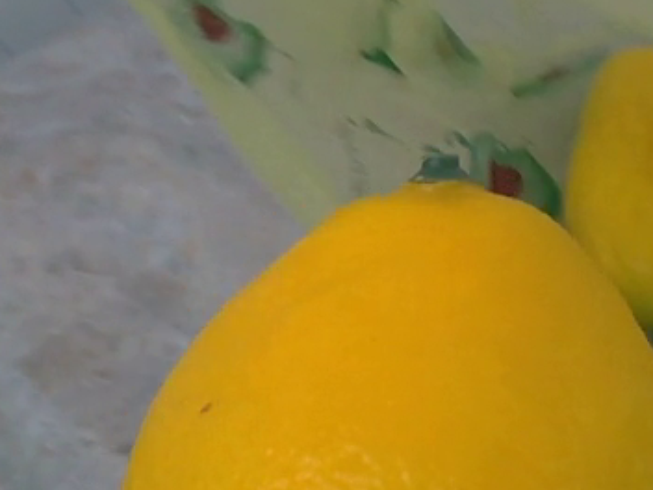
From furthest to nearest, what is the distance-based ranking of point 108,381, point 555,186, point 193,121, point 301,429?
point 193,121 > point 108,381 > point 555,186 > point 301,429

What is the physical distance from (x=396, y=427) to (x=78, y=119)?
46.6 cm

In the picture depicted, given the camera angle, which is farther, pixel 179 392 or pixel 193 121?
pixel 193 121

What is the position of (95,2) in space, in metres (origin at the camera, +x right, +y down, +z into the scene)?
(-0.189, -0.199, 0.624)

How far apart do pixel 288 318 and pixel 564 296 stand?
0.03 metres

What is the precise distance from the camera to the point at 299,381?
0.07 metres

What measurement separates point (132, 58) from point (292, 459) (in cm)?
48.7

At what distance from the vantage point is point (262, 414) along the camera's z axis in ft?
0.23

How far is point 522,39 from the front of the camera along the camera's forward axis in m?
0.37

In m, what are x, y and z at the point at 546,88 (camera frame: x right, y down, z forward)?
(0.110, -0.078, 0.355)

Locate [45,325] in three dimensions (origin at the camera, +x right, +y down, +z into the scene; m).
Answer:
(-0.145, 0.042, 0.391)

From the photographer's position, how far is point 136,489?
0.08 metres

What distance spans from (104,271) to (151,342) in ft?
0.20

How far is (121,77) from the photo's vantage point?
0.50 m

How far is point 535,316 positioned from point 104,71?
48.9 cm

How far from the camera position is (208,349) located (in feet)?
0.28

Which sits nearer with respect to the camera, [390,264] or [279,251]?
[390,264]

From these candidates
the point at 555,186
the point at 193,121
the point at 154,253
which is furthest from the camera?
the point at 193,121

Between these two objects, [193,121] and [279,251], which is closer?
[279,251]

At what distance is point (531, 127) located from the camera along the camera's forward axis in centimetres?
34.8

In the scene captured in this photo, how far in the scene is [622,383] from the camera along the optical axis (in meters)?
0.07

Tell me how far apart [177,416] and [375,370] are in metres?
0.02

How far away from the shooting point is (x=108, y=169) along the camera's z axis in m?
0.45
